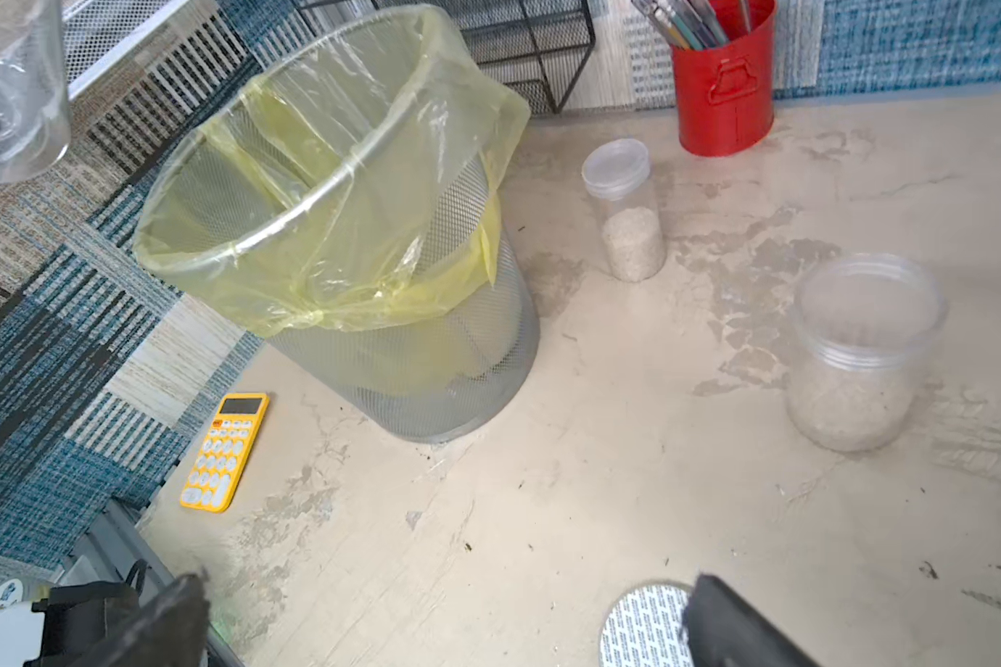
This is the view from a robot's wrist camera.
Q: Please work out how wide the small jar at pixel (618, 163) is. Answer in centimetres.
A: Maybe 5.2 centimeters.
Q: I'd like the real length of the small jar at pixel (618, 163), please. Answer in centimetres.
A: Probably 12.7 centimeters.
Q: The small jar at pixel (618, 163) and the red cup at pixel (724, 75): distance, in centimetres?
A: Somewhere around 15.5 centimeters.
